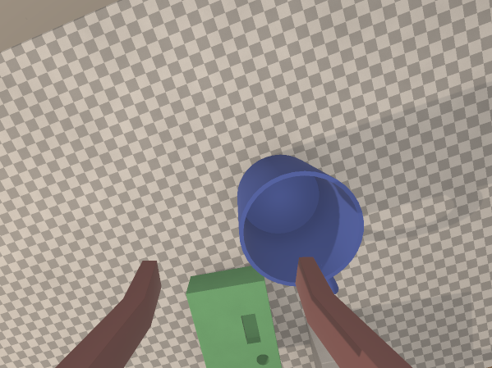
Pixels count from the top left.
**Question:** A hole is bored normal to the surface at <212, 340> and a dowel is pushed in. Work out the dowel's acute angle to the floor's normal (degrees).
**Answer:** 0°

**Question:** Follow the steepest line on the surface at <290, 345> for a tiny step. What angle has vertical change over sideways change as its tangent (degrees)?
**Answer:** 0°

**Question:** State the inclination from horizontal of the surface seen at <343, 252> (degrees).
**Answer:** 90°

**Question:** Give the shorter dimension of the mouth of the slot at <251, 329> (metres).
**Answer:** 0.014 m

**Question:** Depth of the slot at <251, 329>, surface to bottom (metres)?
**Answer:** 0.007 m

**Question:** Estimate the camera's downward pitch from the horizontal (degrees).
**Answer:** 76°

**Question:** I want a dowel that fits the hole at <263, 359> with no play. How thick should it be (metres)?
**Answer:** 0.014 m

